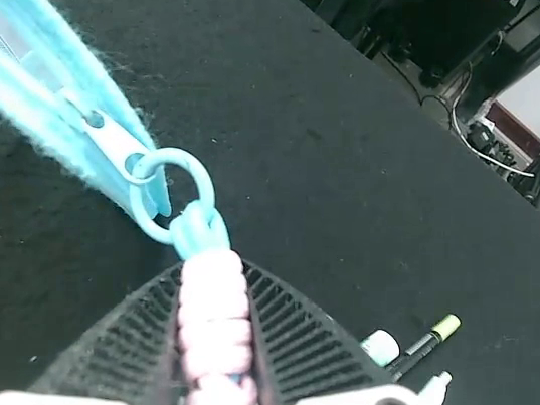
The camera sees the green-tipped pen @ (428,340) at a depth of 34.3 cm.
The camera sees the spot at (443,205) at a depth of 40.3 cm.
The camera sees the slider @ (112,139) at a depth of 15.7 cm.
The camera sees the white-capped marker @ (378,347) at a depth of 31.6 cm.
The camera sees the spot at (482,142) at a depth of 154.9 cm.
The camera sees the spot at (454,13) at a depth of 124.2 cm.
